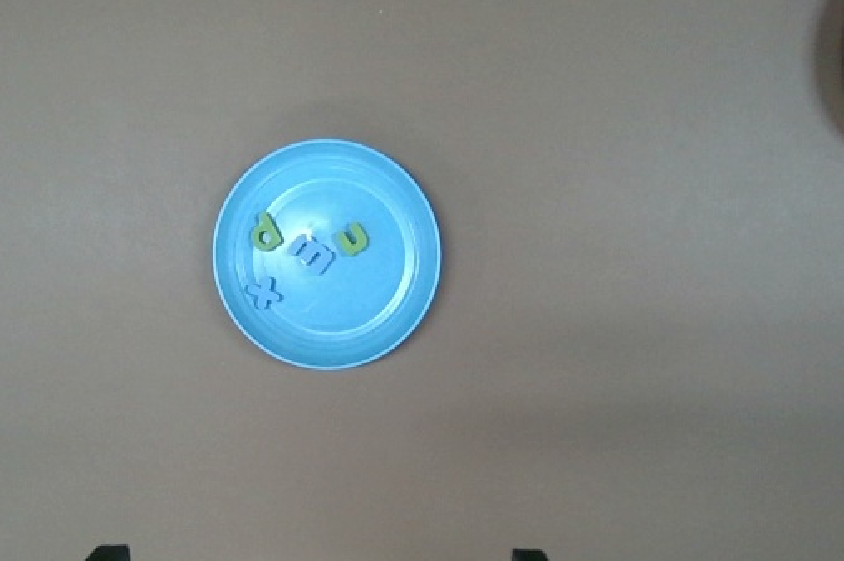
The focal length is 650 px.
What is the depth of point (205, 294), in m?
0.595
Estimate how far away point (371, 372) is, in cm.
59.8
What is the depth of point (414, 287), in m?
0.574
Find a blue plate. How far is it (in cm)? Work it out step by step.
Position in the image: (328, 236)
Edges: (326, 140), (326, 369)
Size in the image = 369 - 140 = 229 px
Actual size ≈ 20.0 cm
Depth = focal length × actual size / size in the image = 650 × 20.0 / 229 = 56.8 cm
